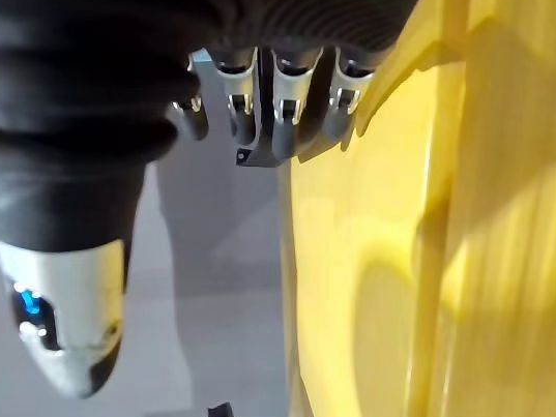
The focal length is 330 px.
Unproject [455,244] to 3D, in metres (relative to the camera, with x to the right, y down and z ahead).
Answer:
(0.074, 0.016, 0.144)

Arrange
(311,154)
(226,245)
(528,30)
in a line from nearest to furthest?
(528,30)
(311,154)
(226,245)

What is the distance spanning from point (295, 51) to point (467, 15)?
76mm

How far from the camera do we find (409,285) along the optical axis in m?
0.134

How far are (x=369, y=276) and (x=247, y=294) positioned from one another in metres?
0.545

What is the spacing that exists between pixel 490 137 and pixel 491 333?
3.35 inches

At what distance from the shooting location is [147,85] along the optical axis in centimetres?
6.1

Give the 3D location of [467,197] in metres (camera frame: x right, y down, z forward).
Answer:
(0.077, -0.004, 0.142)

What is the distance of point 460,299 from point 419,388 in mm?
42

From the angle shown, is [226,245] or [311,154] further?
[226,245]

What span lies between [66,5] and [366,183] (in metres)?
0.139

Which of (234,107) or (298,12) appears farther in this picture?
(234,107)

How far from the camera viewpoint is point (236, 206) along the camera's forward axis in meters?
0.649

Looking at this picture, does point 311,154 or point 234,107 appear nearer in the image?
point 234,107

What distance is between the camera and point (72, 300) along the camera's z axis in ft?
0.226

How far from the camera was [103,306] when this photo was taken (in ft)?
0.244

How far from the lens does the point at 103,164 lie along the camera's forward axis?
60 mm

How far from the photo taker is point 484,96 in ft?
0.451

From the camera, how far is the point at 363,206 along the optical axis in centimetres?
17.0

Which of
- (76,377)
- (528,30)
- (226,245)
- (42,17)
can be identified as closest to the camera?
(42,17)

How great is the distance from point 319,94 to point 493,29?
0.066 m

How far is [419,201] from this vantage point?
126 millimetres

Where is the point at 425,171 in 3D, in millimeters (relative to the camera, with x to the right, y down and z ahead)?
(57, -14, 134)
